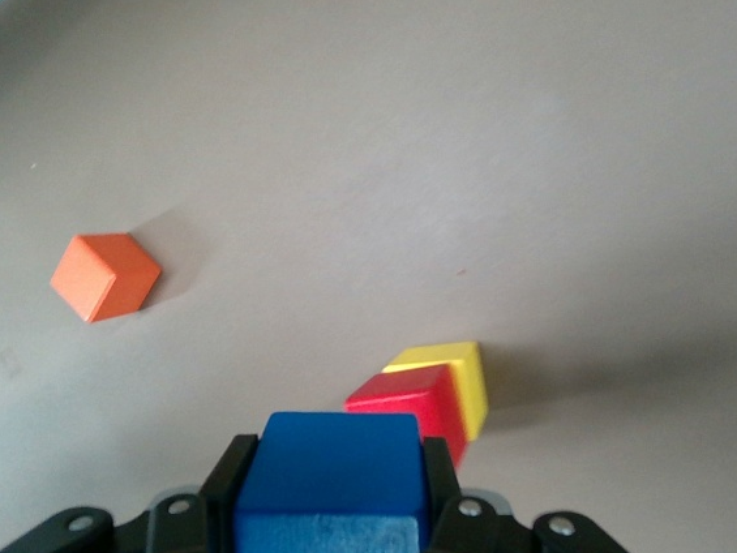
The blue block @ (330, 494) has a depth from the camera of 12.3 cm.
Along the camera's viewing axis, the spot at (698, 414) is 29.3 cm out.
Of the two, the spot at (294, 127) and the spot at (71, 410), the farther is the spot at (71, 410).
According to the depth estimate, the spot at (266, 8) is 35.7 cm from the camera.
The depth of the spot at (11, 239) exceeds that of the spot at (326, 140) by 12.1 cm.
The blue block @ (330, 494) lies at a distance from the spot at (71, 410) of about 45.1 cm.
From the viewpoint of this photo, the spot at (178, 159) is 39.9 cm away.
